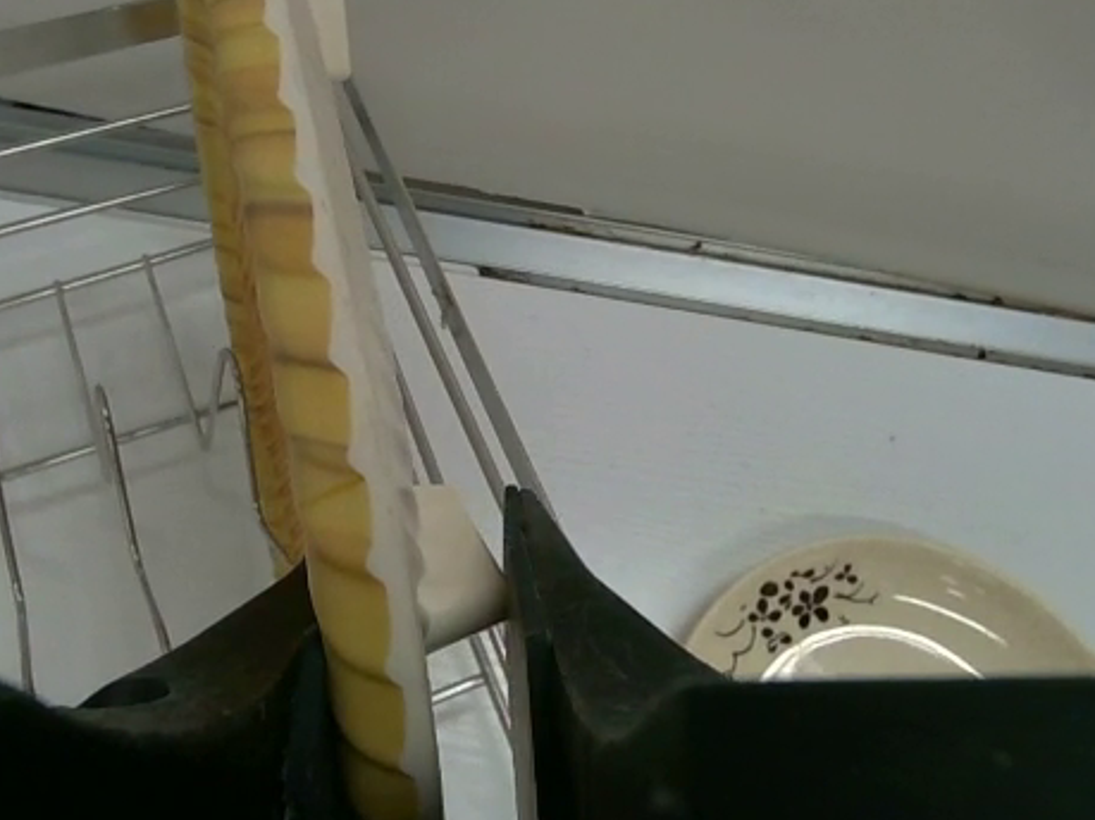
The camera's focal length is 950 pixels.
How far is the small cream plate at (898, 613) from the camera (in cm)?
30.8
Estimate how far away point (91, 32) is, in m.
0.247
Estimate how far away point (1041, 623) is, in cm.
29.6
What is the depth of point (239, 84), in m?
0.095
